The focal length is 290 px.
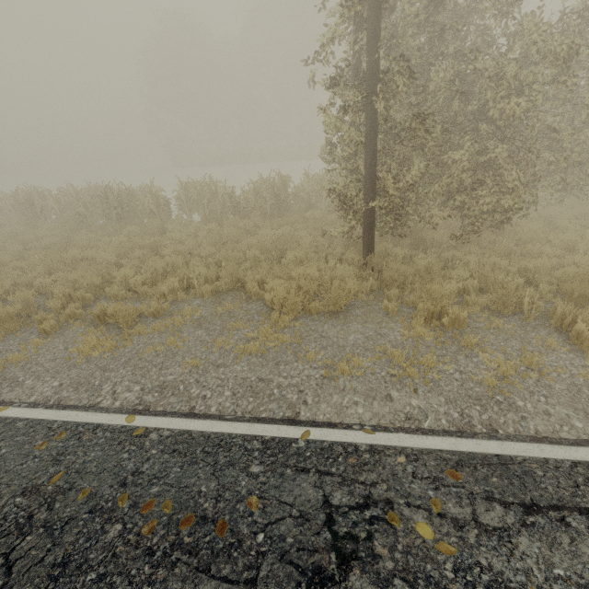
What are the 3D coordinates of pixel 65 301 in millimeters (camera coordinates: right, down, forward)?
(-5536, 167, 7129)

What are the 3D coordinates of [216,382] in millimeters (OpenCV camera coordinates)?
(-1217, 1376, 4609)

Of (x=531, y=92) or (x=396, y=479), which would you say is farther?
(x=531, y=92)

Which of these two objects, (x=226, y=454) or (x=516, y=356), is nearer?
(x=226, y=454)

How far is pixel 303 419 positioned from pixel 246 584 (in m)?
1.72

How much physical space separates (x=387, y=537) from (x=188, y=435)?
242 centimetres

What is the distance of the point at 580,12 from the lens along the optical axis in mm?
6402

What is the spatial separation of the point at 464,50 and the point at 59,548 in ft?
36.8

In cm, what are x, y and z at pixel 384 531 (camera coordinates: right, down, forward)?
(79, 209, 259)

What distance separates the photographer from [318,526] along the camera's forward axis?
2664mm

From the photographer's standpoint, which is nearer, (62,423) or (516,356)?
(62,423)

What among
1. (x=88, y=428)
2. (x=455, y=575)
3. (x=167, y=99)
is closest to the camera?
(x=455, y=575)

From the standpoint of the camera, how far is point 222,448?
3.45 metres

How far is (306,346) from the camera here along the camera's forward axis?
17.0 feet

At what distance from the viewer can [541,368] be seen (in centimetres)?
428

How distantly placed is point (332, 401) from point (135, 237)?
9134mm

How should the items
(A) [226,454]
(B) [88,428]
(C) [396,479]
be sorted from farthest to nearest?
(B) [88,428], (A) [226,454], (C) [396,479]

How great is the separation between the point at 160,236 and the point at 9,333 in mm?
6196

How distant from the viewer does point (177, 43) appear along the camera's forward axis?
111 feet

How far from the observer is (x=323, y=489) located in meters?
2.95

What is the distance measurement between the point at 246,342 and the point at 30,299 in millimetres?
5513

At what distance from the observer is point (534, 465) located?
2996mm

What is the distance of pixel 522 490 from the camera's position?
2.79 metres
